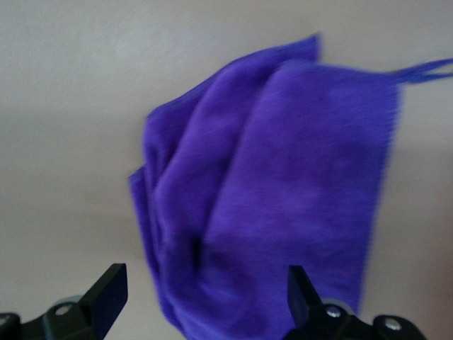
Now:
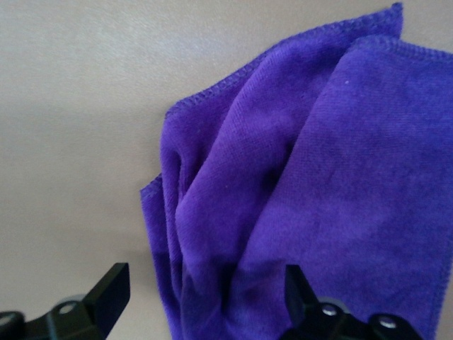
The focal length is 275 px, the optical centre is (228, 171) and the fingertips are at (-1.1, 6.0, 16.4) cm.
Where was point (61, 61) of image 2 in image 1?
[64, 77]
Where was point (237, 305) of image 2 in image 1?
[206, 265]
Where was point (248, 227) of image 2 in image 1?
[210, 203]
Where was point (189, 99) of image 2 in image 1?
[164, 106]
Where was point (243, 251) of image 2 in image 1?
[208, 222]
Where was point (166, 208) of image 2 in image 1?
[148, 190]
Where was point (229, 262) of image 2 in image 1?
[198, 231]
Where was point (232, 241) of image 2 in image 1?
[199, 215]
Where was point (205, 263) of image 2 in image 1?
[179, 233]
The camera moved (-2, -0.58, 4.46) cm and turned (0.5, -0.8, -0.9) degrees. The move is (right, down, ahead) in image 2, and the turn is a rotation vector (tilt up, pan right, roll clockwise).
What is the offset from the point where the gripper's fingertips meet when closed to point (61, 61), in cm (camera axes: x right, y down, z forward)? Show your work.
Same point in image 1: (64, 77)
Lens distortion: small
With the camera's turn undone = (64, 77) rotated by (-0.5, 0.8, 0.9) degrees = (71, 78)
Disparity in y = 78 - 61 = 17 px
Pixels from centre = 78 - 171 = -93 px
Depth = (focal length · move down - pixels from centre · move ahead) / disparity = (275 · (-0.58) - (-93) · 4.46) / 17 = (-159.5 - (-414.78)) / 17 = 255.28 / 17 = 15.0 cm
Right of the camera = (x - centre x) · depth / focal length = (61 - 228) · 15.0 / 275 = -9.1 cm
Down from the camera = (y - centre y) · depth / focal length = (61 - 171) · 15.0 / 275 = -6.0 cm
Offset = (right, down, depth) - fingertips = (-9.1, -6.0, 15.0) - (-1.1, 6.0, 16.4) = (-8.0, -12.0, -1.4) cm
Between the fingers? no
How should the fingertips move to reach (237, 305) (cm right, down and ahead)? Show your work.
Same point in image 1: (206, 265)
Lens distortion: small
With the camera's turn undone = (206, 265) rotated by (-0.5, 0.8, 0.9) degrees = (208, 267)
Disparity in y = 267 - 305 = -38 px
Pixels from centre = 267 - 171 = 96 px
Depth = (focal length · move down - pixels from centre · move ahead) / disparity = (275 · (-0.58) - 96 · 4.46) / (-38) = (-159.5 - 428.16) / (-38) = -587.66 / (-38) = 15.5 cm
Right of the camera = (x - centre x) · depth / focal length = (237 - 228) · 15.5 / 275 = 0.5 cm
Down from the camera = (y - centre y) · depth / focal length = (305 - 171) · 15.5 / 275 = 7.6 cm
Offset = (right, down, depth) - fingertips = (0.5, 7.6, 15.5) - (-1.1, 6.0, 16.4) = (1.6, 1.6, -0.9) cm
Between the fingers? maybe
